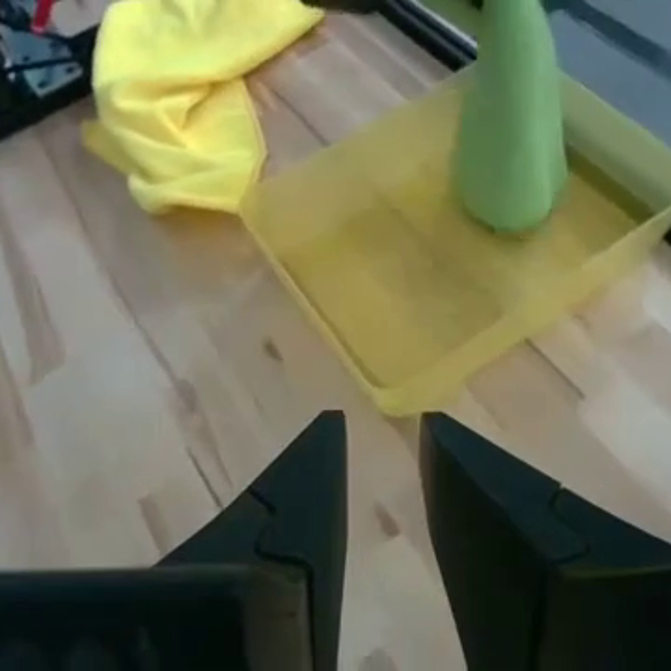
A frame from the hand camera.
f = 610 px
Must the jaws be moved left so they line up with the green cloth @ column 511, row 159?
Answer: no
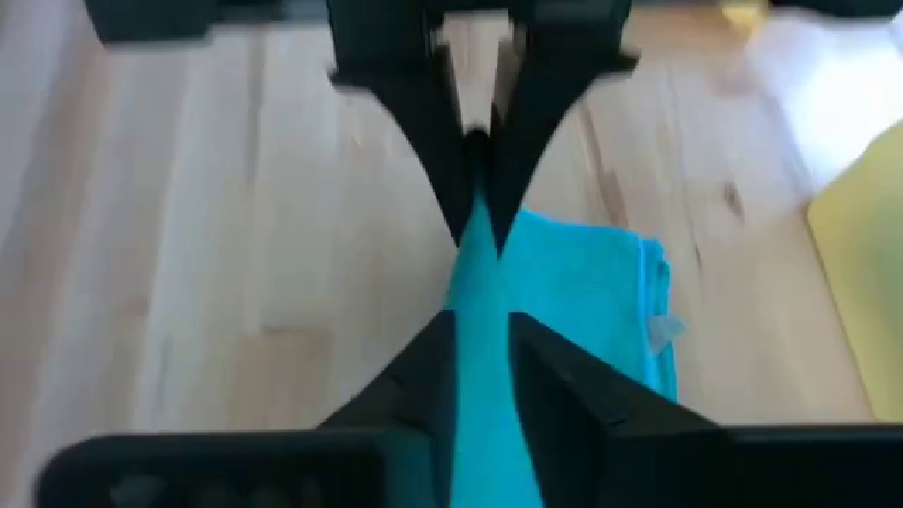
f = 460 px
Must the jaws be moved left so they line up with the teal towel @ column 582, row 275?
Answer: no
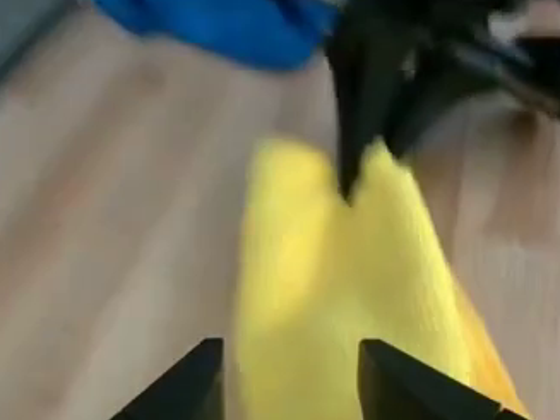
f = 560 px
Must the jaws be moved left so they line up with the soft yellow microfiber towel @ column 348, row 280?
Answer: no
